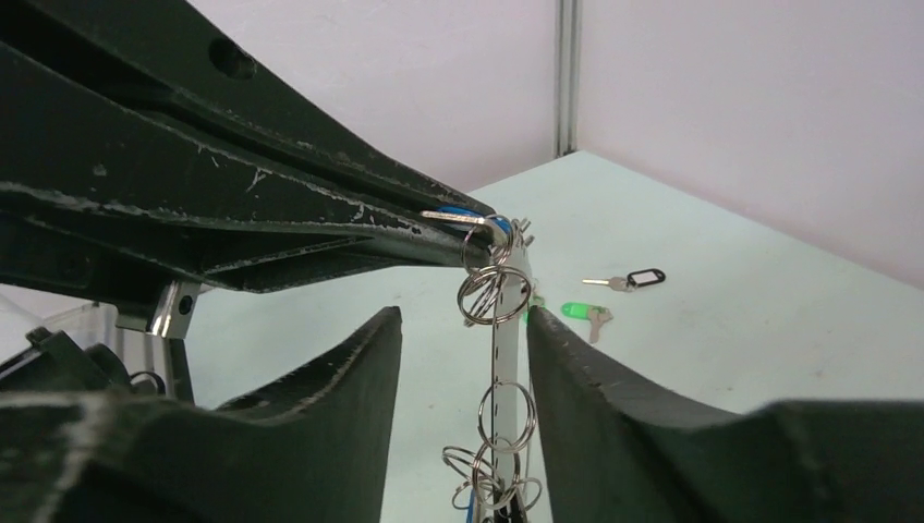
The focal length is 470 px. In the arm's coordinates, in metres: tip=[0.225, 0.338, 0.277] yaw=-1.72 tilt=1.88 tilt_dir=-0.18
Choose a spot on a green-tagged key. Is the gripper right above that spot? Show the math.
Green-tagged key: at (582, 312)
Where the gripper would land: (464, 317)
Offset right in the image ≈ 0.101 m
Offset up in the image ≈ 0.288 m
Image right, in the arm's axes = (cos(yaw), sin(yaw)) = (cos(-1.72), sin(-1.72)) = (-0.149, -0.989)
Image up, in the arm's axes = (-sin(yaw), cos(yaw)) = (0.989, -0.149)
Move = offset right × image right + offset up × image up = 0.101 × (-0.149, -0.989) + 0.288 × (0.989, -0.149) = (0.270, -0.143) m
Target = tip + move = (0.225, 0.338) + (0.270, -0.143) = (0.495, 0.195) m
Distance to move = √(0.270² + (-0.143)²) = 0.306 m
Lined up (within 0.02 m)? 0.306 ≥ 0.02, so no
